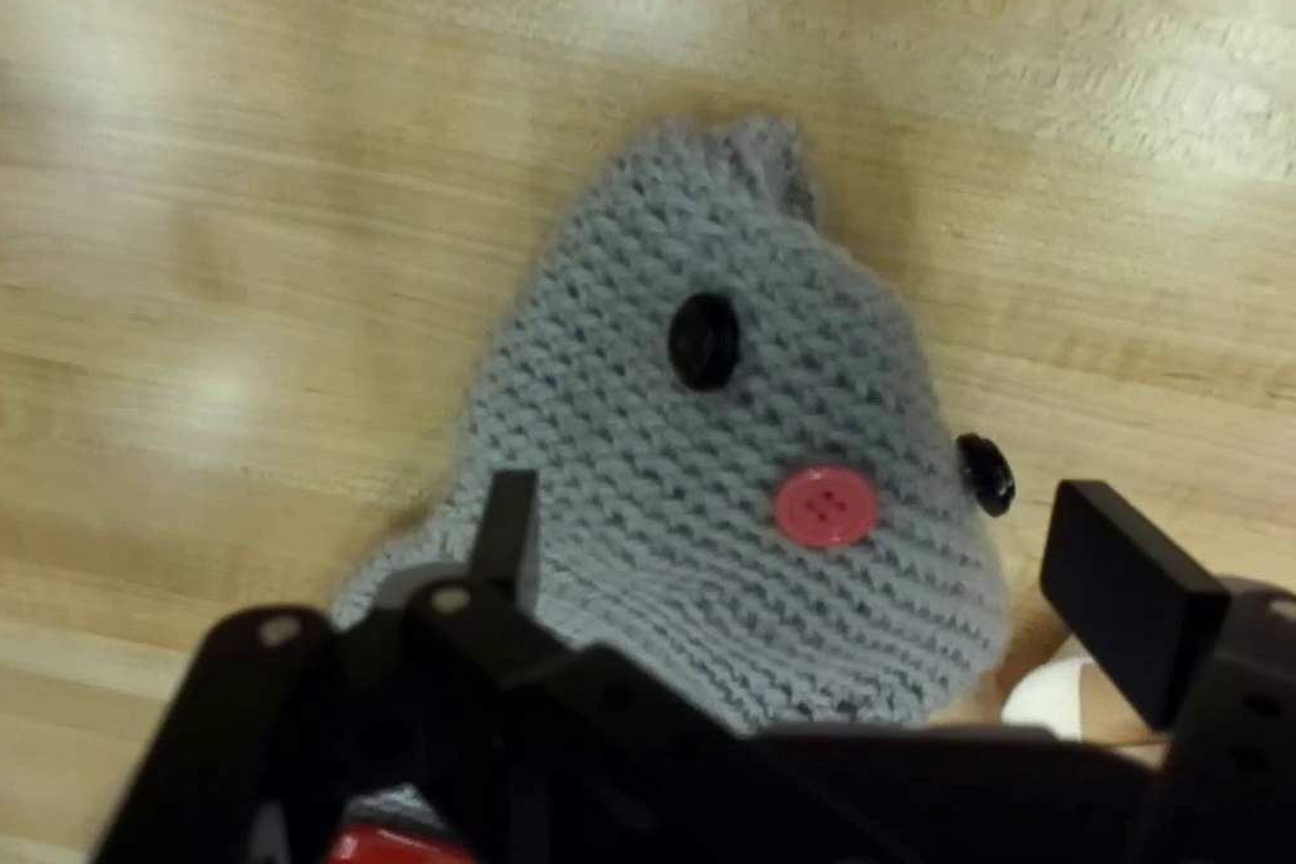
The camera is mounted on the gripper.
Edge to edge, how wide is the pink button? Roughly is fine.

2 centimetres.

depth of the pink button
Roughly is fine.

18 centimetres.

